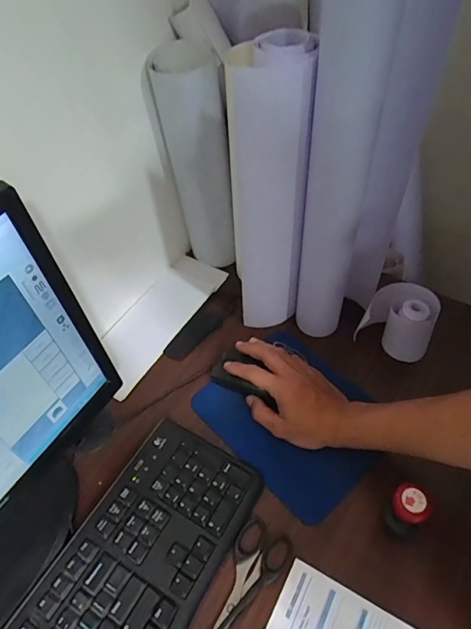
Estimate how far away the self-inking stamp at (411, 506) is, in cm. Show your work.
Edges: (416, 485), (398, 535)
Real span ≈ 5.5 cm
Apparent span = √((416 - 398)² + (535 - 485)²) = 53 px
Focal length ≈ 440 px
Depth = focal length × real span / apparent span = 440 × 5.5 / 53 = 45.7 cm
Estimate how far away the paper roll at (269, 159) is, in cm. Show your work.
Edges: (269, 32), (269, 326)
Real span ≈ 36.1 cm
Apparent span = 326 - 32 = 294 px
Depth = focal length × real span / apparent span = 440 × 36.1 / 294 = 54.0 cm
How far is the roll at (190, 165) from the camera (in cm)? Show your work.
Edges: (175, 39), (210, 266)
Real span ≈ 32.4 cm
Apparent span = √((210 - 175)² + (266 - 39)²) = 230 px
Depth = focal length × real span / apparent span = 440 × 32.4 / 230 = 62.0 cm
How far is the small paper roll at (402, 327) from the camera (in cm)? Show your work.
Edges: (420, 285), (387, 355)
Real span ≈ 10.6 cm
Apparent span = √((420 - 387)² + (355 - 285)²) = 77 px
Depth = focal length × real span / apparent span = 440 × 10.6 / 77 = 60.6 cm
